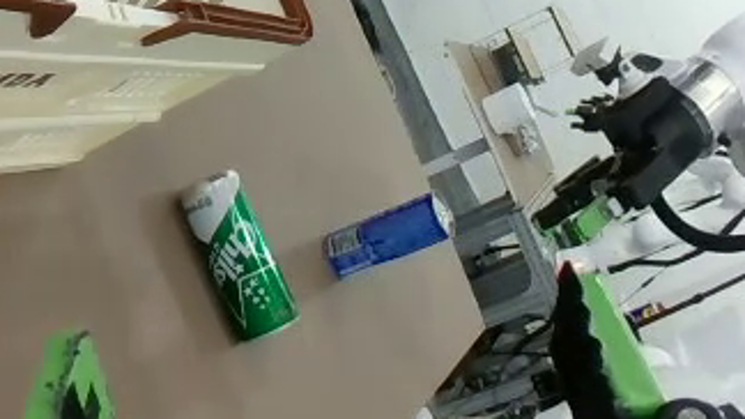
If you were aiming the camera, would you swing it left or right to put the green can at (x=249, y=282) dead centre? Answer: Left.
Is pulling the green can at (x=249, y=282) to the right in the photo a way to move it away from the blue can at (x=417, y=224)? Answer: No.
